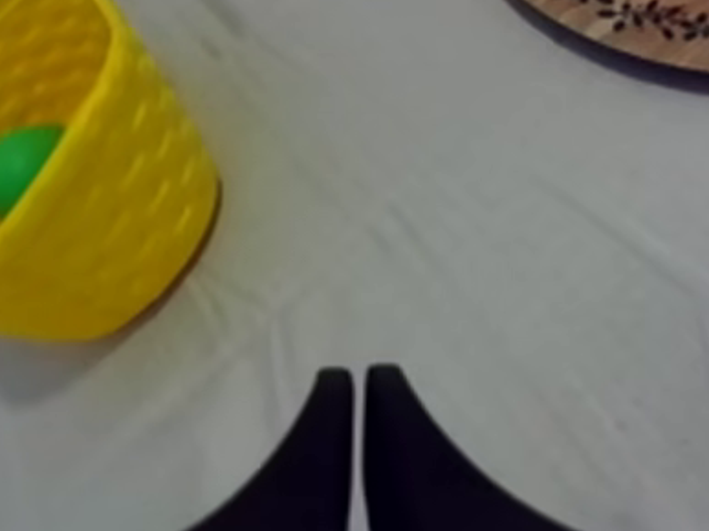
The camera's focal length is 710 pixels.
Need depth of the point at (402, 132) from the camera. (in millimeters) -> The depth is 350 mm.
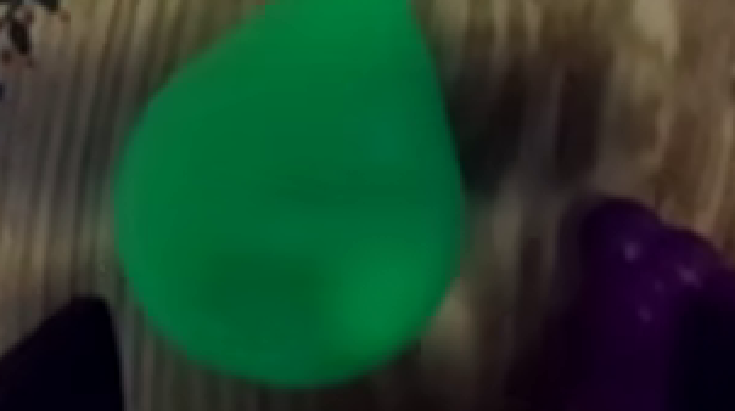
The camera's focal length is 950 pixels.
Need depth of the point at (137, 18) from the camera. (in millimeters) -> The depth is 212 mm.
